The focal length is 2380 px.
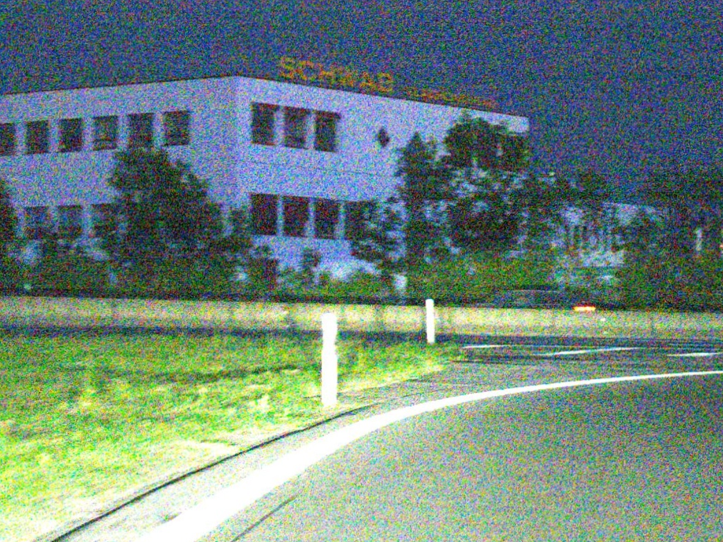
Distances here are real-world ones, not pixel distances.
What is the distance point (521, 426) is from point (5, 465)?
8.18 metres

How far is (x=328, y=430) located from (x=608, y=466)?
3.66m

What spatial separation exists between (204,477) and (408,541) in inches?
174

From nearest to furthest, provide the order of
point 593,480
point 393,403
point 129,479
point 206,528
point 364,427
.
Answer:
point 206,528 < point 129,479 < point 593,480 < point 364,427 < point 393,403

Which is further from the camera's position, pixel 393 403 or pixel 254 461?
pixel 393 403

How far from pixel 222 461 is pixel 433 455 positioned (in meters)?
2.10

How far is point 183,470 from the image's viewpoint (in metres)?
18.3

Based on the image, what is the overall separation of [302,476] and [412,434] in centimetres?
473

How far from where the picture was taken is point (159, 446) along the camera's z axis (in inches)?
770

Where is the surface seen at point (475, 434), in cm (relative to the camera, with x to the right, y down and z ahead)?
(110, 156, 2281)

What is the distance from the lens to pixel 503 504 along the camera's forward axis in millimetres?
16255

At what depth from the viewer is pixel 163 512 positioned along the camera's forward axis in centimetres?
1472

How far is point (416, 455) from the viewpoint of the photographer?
20.2 metres

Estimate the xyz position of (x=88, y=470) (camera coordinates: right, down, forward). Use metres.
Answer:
(-1.97, 1.43, 17.22)

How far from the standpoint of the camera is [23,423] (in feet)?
73.1

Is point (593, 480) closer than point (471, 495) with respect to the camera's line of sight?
No

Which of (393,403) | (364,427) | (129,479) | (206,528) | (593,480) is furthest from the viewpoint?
(393,403)

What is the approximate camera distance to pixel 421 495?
1667 cm

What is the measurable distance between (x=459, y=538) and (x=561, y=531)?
1031 mm

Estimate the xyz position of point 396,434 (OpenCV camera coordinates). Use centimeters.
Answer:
(33, 153, 2229)

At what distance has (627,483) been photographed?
1844cm

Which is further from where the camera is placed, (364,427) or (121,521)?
(364,427)

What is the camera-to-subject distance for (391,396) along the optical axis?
94.3 feet
